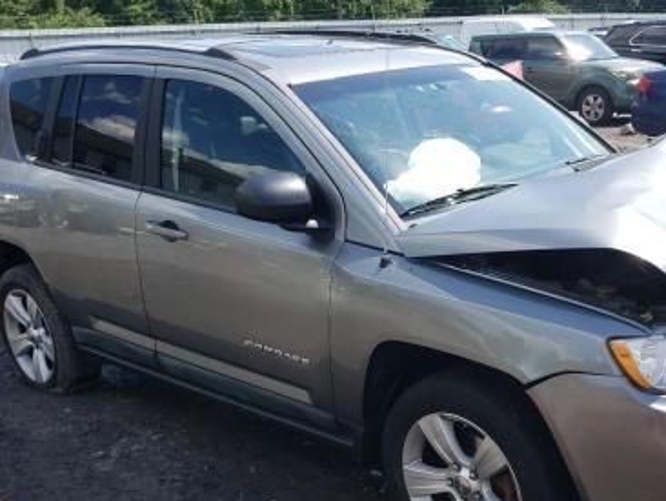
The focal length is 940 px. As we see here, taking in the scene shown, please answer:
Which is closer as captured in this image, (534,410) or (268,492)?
(534,410)

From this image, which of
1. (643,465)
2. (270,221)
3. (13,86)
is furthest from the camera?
(13,86)

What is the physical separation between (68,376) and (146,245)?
4.31 feet

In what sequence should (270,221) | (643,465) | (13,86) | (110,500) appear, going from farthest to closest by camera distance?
(13,86), (110,500), (270,221), (643,465)

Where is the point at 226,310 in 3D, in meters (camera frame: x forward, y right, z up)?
(3.95, -0.44, -0.25)

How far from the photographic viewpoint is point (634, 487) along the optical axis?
2.73 m

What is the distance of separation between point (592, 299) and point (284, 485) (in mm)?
1816

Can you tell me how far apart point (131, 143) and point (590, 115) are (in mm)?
12352

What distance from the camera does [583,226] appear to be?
2914 mm

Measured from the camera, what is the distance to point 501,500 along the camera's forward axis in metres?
3.13

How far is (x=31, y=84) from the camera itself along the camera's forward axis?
5.26 m

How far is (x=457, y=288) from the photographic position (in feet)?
10.3

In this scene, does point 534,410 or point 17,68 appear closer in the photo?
point 534,410

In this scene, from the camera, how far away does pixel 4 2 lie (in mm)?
61976

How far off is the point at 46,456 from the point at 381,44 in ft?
8.37

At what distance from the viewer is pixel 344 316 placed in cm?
345

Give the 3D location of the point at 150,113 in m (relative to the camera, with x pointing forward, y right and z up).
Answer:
(4.37, -0.82, 0.61)

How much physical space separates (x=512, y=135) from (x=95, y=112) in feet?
6.77

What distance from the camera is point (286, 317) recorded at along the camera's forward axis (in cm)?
368

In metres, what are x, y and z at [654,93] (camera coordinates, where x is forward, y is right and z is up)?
(12.16, 4.21, 2.05)

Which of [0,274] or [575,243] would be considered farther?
[0,274]

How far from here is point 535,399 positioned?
289 cm

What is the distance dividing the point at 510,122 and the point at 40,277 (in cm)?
267
